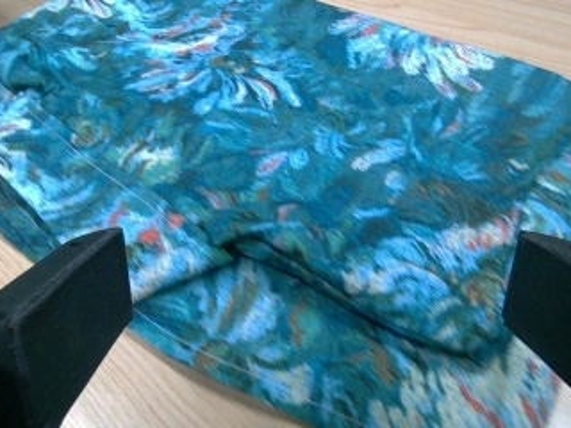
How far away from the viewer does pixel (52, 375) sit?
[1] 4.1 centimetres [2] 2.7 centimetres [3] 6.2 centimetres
3
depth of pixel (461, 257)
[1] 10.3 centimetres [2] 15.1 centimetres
2
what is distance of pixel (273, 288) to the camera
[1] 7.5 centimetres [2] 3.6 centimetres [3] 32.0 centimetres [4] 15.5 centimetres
4
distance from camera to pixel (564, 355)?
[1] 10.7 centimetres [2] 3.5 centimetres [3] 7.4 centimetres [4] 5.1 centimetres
3
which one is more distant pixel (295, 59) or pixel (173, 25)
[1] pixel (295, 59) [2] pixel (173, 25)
2
